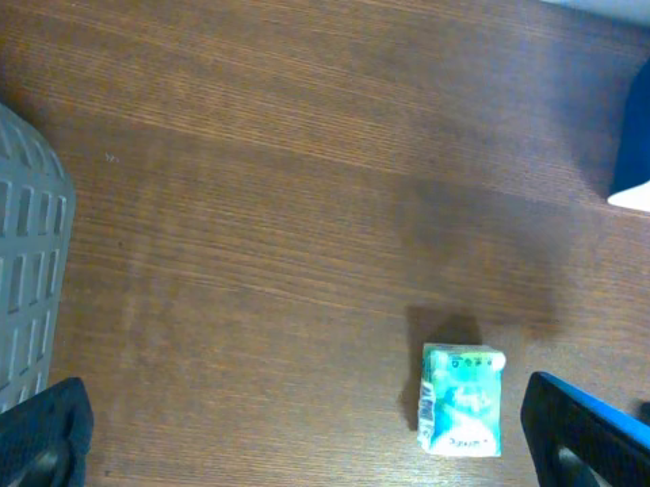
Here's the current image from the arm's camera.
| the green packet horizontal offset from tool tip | Right: 10.3 cm |
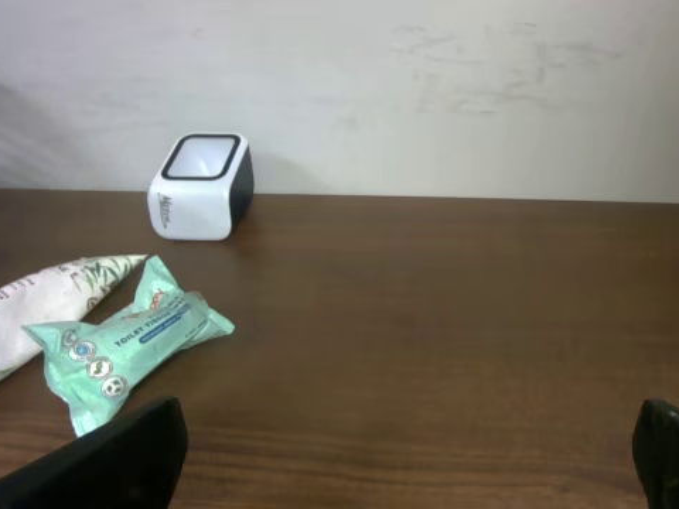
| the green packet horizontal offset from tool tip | Left: 19.6 cm |
